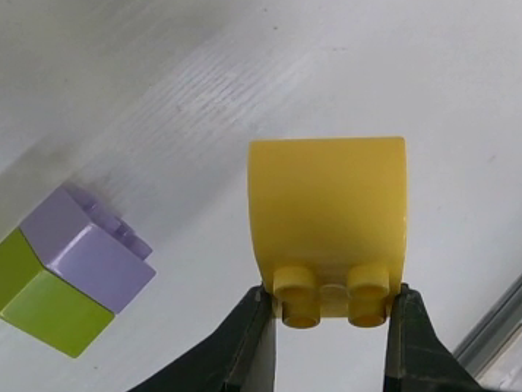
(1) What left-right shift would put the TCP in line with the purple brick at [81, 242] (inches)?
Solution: From here, 2.8 inches left.
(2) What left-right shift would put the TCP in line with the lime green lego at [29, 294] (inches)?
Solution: From here, 3.3 inches left.
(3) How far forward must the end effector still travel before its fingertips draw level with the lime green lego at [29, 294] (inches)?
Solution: It's 0.4 inches.
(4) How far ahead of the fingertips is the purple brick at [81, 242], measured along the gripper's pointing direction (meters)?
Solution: Estimated 0.025 meters.
